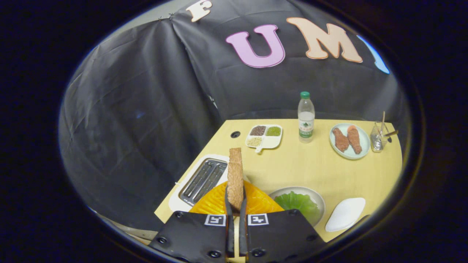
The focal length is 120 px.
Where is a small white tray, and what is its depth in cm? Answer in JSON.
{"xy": [270, 141], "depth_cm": 48.6}
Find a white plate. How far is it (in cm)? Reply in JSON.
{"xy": [301, 190], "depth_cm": 27.1}
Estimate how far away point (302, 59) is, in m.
0.367
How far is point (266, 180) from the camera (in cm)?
36.3
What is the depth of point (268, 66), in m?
0.479
